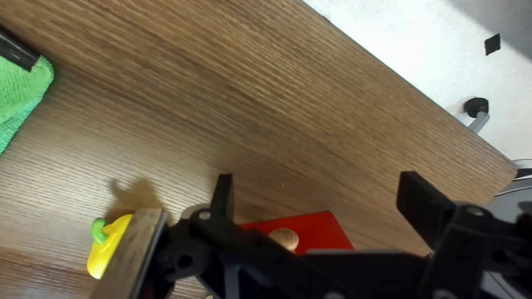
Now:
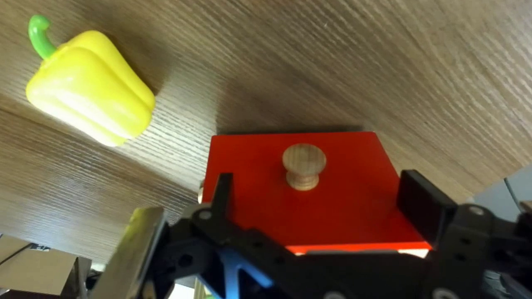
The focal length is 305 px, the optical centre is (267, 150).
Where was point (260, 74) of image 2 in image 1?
[243, 217]
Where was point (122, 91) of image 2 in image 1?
hidden
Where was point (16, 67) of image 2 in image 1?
[65, 241]
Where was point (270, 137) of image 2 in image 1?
hidden
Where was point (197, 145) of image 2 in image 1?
hidden
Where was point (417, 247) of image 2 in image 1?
out of view
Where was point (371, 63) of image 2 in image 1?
[317, 199]
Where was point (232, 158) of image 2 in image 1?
hidden
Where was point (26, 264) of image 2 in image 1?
out of view
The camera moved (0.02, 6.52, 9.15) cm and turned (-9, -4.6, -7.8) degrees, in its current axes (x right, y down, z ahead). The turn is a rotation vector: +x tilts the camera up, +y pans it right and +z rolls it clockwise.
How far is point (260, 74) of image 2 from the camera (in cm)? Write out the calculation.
In image 1: (243, 217)
Lens distortion: small
Without the rotation = (243, 217) rotated by (9, 4.6, 7.8) degrees = (262, 166)
Disparity in y = 166 − 74 = 92 px
Pixels from centre = 166 − 150 = 16 px
Depth = (focal length × move down − pixels from centre × move ahead) / disparity = (305 × 6.52 − 16 × 9.15) / 92 = (1988.6 − 146.4) / 92 = 1842.2 / 92 = 20.0 cm
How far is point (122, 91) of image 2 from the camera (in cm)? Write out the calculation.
In image 1: hidden, so can't triangulate
Depth by eye ≈ 17.3 cm
